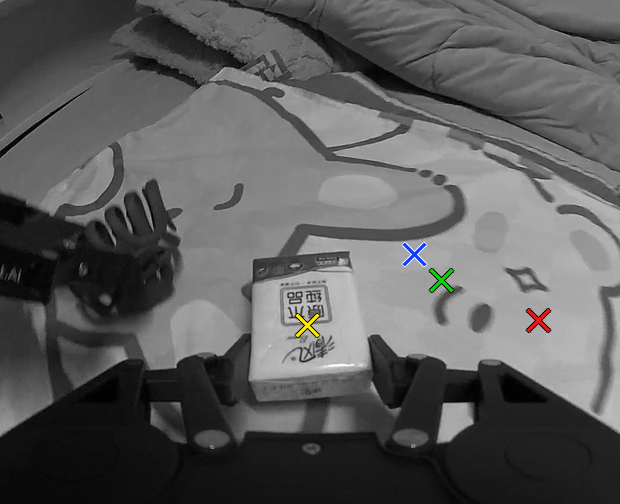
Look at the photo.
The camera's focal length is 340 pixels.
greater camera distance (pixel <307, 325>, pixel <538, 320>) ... pixel <538, 320>
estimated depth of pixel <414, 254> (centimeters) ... 23.0
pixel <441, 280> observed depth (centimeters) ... 21.2
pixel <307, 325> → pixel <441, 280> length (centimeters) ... 12.1
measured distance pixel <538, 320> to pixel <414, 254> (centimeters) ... 10.1
